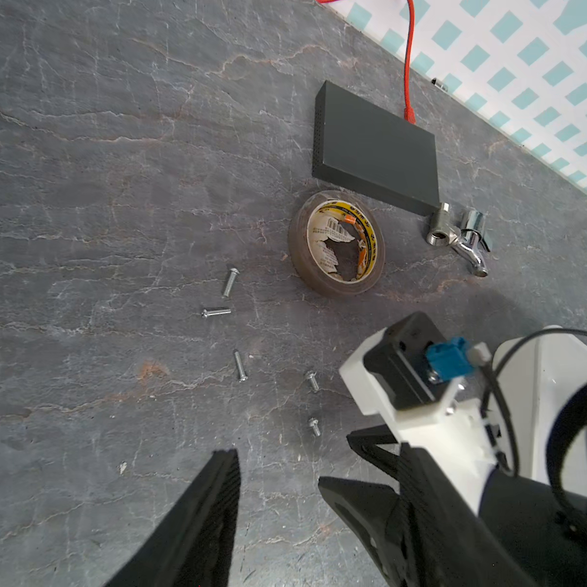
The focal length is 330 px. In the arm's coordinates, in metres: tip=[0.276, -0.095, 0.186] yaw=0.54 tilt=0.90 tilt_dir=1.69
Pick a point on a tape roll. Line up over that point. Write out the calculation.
Tape roll: at (334, 218)
Going straight down, the gripper lands at: (206, 431)
Gap right in the image ≈ 0.105 m
Gap up in the image ≈ 0.185 m
Image right, in the arm's axes = (cos(yaw), sin(yaw)) = (cos(0.54), sin(0.54)) = (0.858, 0.514)
Image up, in the arm's axes = (-sin(yaw), cos(yaw)) = (-0.514, 0.858)
Move = gap right · image right + gap up · image up = 0.105 · (0.858, 0.514) + 0.185 · (-0.514, 0.858) = (-0.005, 0.213) m
New position = tip + move = (0.276, -0.095) + (-0.005, 0.213) = (0.271, 0.118) m
Length of the move = √((-0.005)² + 0.213²) = 0.213 m
Lined up before moving (within 0.02 m)? 0.213 ≥ 0.02, so no
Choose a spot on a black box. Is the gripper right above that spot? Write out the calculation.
Black box: at (373, 153)
Going straight down, the gripper lands at: (206, 431)
Gap right in the image ≈ 0.145 m
Gap up in the image ≈ 0.260 m
Image right, in the arm's axes = (cos(yaw), sin(yaw)) = (cos(0.54), sin(0.54)) = (0.858, 0.514)
Image up, in the arm's axes = (-sin(yaw), cos(yaw)) = (-0.514, 0.858)
Move = gap right · image right + gap up · image up = 0.145 · (0.858, 0.514) + 0.260 · (-0.514, 0.858) = (-0.009, 0.298) m
New position = tip + move = (0.276, -0.095) + (-0.009, 0.298) = (0.267, 0.203) m
Length of the move = √((-0.009)² + 0.298²) = 0.298 m
Lined up (within 0.02 m)? 0.298 ≥ 0.02, so no
